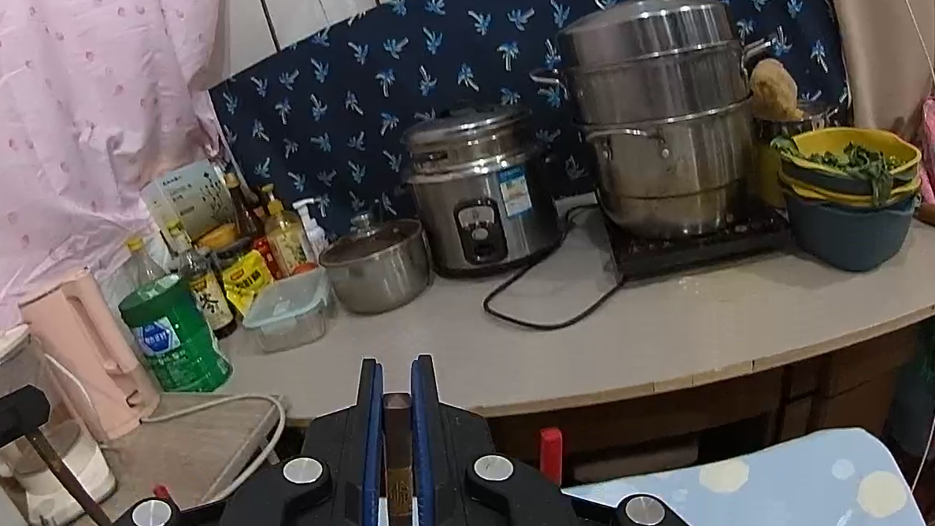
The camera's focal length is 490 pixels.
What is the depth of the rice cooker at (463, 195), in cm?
80.9
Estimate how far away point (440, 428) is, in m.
0.093
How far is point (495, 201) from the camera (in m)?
0.742
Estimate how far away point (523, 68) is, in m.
0.898
